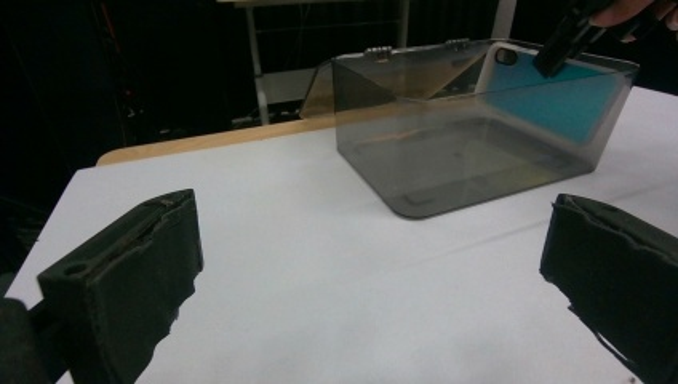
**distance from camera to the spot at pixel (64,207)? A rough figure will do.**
I'd say 12 in.

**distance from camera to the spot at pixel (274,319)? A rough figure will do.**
I'd say 8 in.

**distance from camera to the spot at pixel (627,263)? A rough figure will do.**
I'd say 3 in.

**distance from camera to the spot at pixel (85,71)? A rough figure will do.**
I'd say 46 in.

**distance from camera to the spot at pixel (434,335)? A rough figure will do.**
I'd say 8 in.

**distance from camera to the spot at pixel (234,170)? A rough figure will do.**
I'd say 14 in.

